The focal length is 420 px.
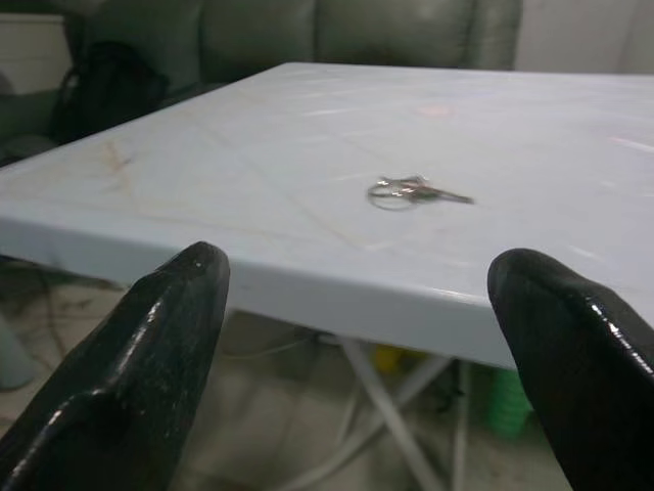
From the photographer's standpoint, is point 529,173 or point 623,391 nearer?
point 623,391

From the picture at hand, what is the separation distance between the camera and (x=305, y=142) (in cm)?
44.1

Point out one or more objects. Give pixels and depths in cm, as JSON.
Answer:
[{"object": "keys", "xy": [414, 190], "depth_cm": 31.8}]

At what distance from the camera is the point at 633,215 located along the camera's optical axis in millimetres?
276

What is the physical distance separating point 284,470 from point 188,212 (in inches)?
29.50

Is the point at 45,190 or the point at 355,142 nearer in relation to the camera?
the point at 45,190

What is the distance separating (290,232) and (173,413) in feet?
0.668

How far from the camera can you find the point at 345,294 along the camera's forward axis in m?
0.224

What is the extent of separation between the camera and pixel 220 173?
1.209 feet

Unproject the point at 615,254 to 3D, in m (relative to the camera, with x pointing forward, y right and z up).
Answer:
(0.235, 0.165, -0.008)

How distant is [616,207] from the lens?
0.288 metres

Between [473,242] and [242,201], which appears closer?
[473,242]

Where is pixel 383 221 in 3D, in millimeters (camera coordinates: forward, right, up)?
(280, 39, 12)

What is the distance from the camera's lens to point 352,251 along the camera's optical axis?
9.80 inches

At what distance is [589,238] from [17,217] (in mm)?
385

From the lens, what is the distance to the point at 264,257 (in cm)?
24.5

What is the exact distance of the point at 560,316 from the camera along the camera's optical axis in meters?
0.073
